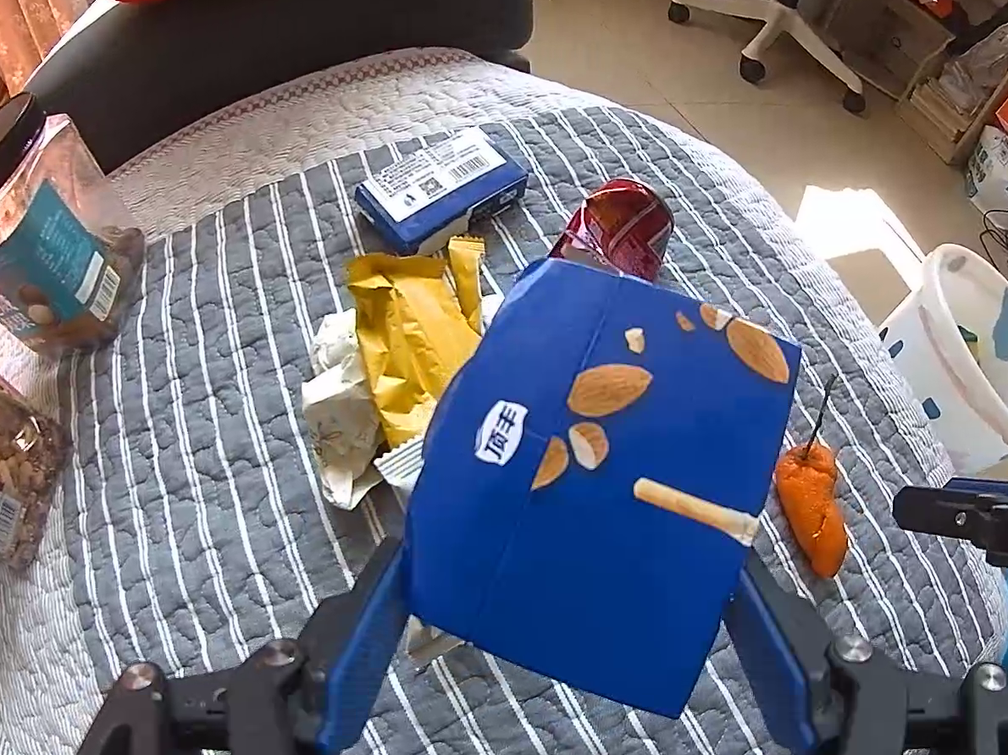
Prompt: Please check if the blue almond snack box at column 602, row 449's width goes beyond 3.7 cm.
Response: Yes.

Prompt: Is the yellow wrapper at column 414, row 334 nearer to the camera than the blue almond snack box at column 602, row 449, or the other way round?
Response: blue almond snack box

